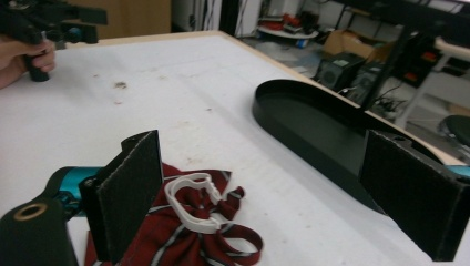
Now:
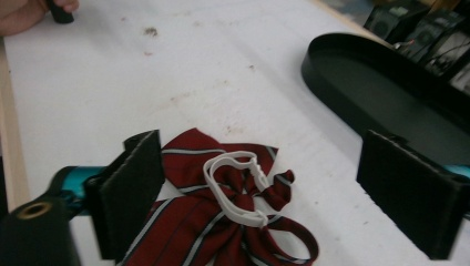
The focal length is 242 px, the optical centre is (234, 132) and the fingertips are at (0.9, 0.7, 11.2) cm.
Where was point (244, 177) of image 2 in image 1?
[202, 196]
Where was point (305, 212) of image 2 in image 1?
[256, 222]
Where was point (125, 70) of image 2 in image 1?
[97, 117]
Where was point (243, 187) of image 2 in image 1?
[200, 204]
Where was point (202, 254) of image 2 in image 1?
[164, 263]
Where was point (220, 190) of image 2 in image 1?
[179, 205]
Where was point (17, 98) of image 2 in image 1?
out of view
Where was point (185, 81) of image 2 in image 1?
[151, 123]
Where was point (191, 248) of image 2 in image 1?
[153, 259]
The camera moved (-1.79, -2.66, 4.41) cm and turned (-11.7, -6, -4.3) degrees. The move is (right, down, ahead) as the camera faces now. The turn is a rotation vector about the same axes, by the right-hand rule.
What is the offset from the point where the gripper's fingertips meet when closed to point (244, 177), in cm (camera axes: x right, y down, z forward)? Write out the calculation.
In image 1: (202, 196)
Lens distortion: small
Corrected for the turn = (202, 196) rotated by (11.7, 6, 4.3) degrees = (225, 143)
Shift in y = 143 − 177 = -34 px
Pixels from centre = 143 − 132 = 11 px
Depth = (focal length × move down − pixels from centre × move ahead) / shift = (242 × (-2.66) − 11 × 4.41) / (-34) = (-643.72 − 48.51) / (-34) = -692.23 / (-34) = 20.4 cm
Right of the camera = (x − centre x) × depth / focal length = (244 − 234) × 20.4 / 242 = 0.8 cm
Down from the camera = (y − centre y) × depth / focal length = (177 − 132) × 20.4 / 242 = 3.8 cm
Offset = (right, down, depth) − fingertips = (0.8, 3.8, 20.4) − (0.9, 0.7, 11.2) = (-0.1, 3.1, 9.2) cm
Between the fingers? no
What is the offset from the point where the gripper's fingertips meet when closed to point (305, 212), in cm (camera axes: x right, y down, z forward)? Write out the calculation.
In image 1: (256, 222)
Lens distortion: small
Corrected for the turn = (256, 222) rotated by (11.7, 6, 4.3) degrees = (275, 172)
Shift in y = 172 − 212 = -40 px
Pixels from centre = 172 − 132 = 40 px
Depth = (focal length × move down − pixels from centre × move ahead) / shift = (242 × (-2.66) − 40 × 4.41) / (-40) = (-643.72 − 176.4) / (-40) = -820.12 / (-40) = 20.5 cm
Right of the camera = (x − centre x) × depth / focal length = (305 − 234) × 20.5 / 242 = 6.0 cm
Down from the camera = (y − centre y) × depth / focal length = (212 − 132) × 20.5 / 242 = 6.8 cm
Offset = (right, down, depth) − fingertips = (6.0, 6.8, 20.5) − (0.9, 0.7, 11.2) = (5.1, 6.1, 9.3) cm
Between the fingers? no
